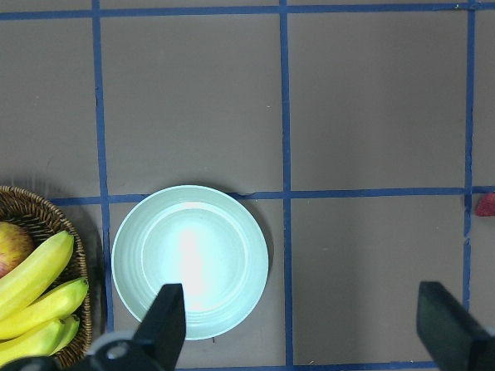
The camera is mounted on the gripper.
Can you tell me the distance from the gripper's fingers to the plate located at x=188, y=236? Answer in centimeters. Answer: 37
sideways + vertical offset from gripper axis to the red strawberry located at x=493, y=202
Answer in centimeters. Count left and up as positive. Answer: [-26, -4]
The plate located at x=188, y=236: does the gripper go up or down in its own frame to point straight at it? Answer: down
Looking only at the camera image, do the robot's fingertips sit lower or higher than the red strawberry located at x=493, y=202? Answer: lower
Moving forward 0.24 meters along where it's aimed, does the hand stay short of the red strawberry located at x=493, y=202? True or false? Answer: true
